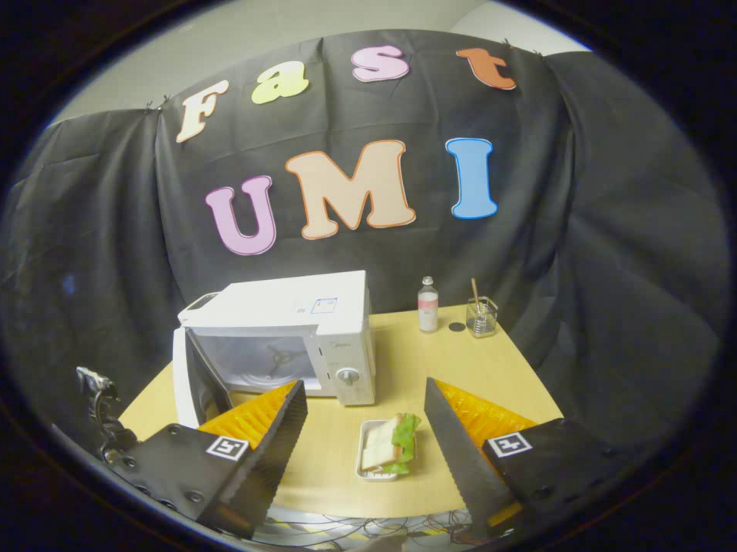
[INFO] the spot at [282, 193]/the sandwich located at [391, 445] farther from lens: the spot at [282, 193]
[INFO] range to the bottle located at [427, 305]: 70.3 cm
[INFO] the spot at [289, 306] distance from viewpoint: 49.5 cm
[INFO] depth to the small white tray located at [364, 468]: 29.5 cm
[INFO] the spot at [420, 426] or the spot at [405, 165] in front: the spot at [420, 426]
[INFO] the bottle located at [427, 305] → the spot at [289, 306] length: 40.0 cm
